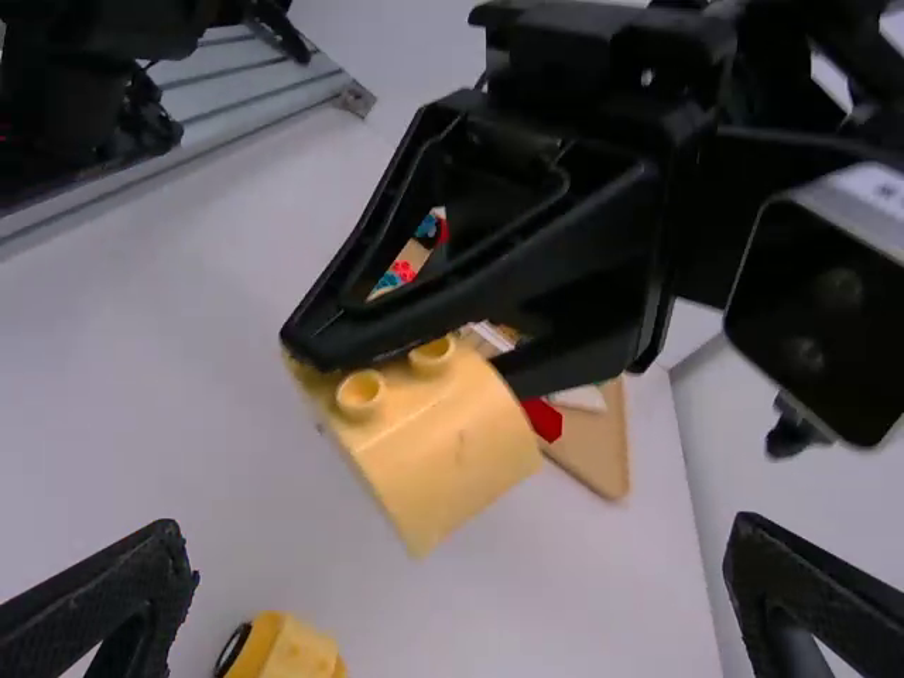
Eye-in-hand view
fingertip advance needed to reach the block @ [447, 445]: 0.5 in
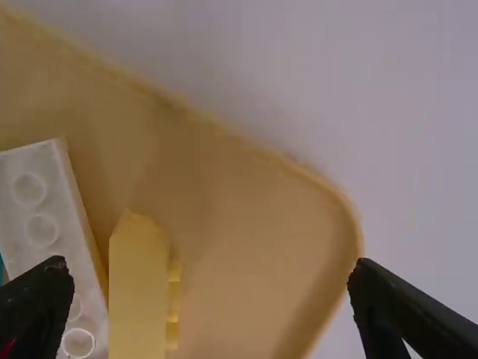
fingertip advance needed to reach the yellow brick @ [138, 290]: 0.4 in
